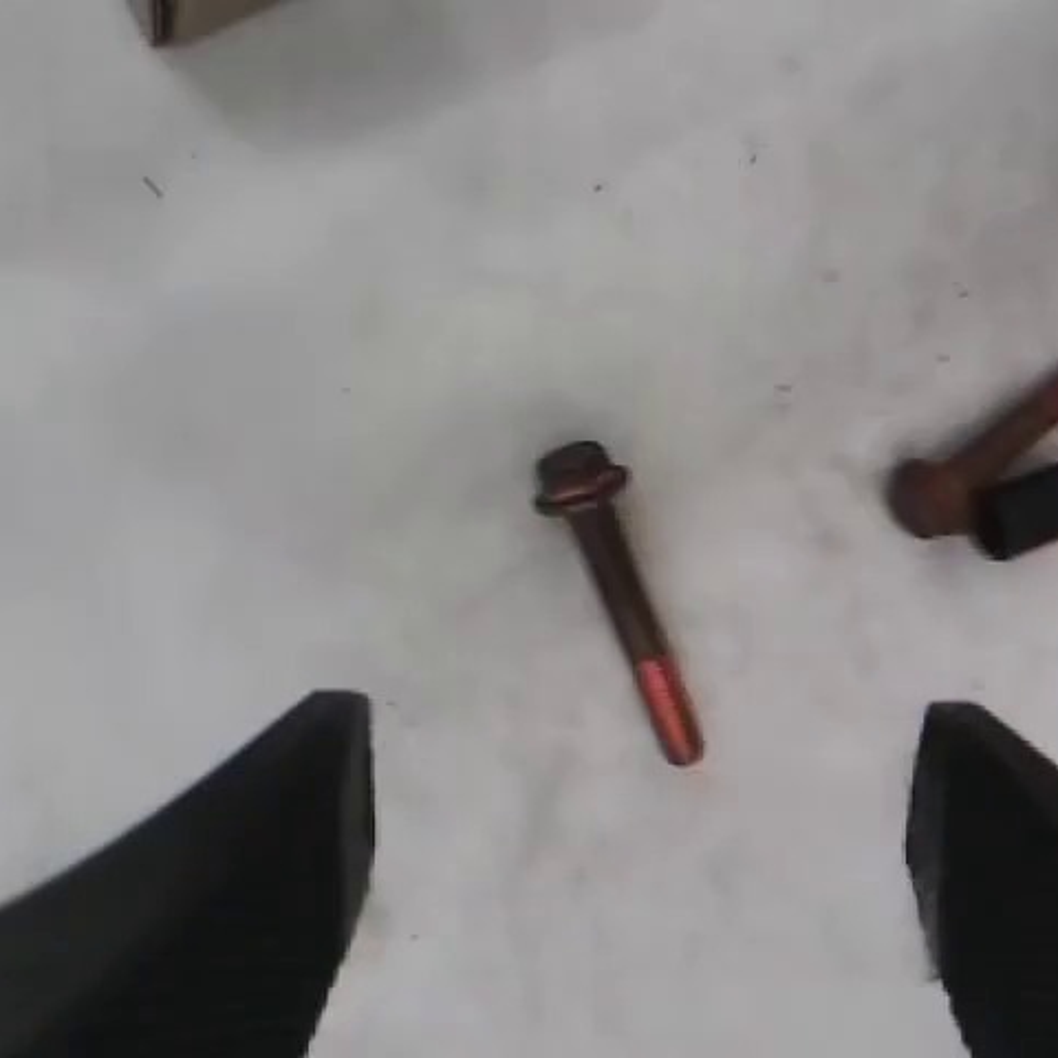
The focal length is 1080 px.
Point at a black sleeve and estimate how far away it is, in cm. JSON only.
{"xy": [1041, 505], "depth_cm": 25.7}
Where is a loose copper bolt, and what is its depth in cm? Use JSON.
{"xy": [620, 598], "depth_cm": 22.9}
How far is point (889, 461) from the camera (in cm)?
26.2
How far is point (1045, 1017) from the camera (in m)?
0.090
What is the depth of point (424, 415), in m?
0.220
